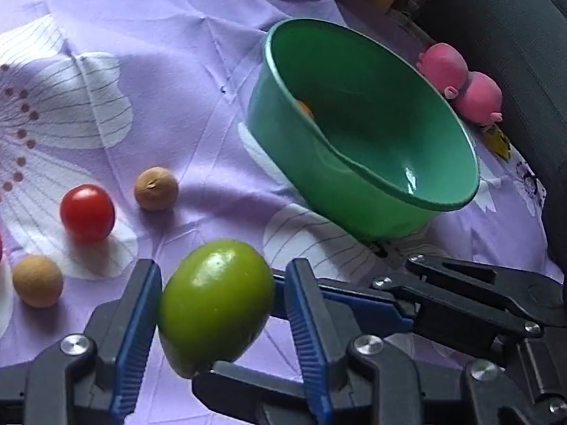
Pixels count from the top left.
**Question:** Which is closer: the green fruit @ (215, 301), the purple cloth @ (95, 59)?
**Answer:** the green fruit

**Question:** In the real world, how wide is the green fruit @ (215, 301)? No need to be exact. Say it as you would aloud.
**Answer:** thirty millimetres

**Question:** Please give distance of the purple cloth @ (95, 59) from the bowl @ (383, 154). No need to be exact. Say it as you would aloud.
**Answer:** two hundred seventy-nine millimetres

**Question:** Say the depth of the pink toy @ (475, 96). No need to be exact. Say it as you would aloud.
**Answer:** five hundred sixty-eight millimetres

